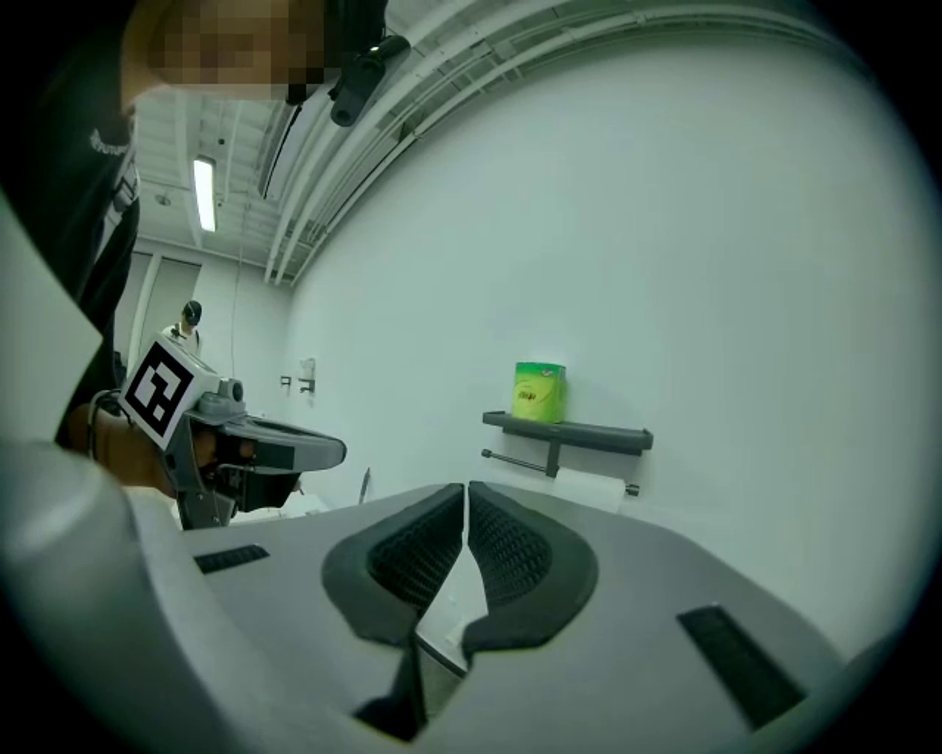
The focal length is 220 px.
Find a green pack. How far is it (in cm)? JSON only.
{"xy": [537, 390], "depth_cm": 36.2}
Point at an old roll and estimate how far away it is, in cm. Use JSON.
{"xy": [589, 491], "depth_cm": 28.2}
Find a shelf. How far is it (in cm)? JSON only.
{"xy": [567, 432], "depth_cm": 31.8}
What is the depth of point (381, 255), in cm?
99.0
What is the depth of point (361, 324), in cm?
103.1
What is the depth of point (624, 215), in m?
0.35
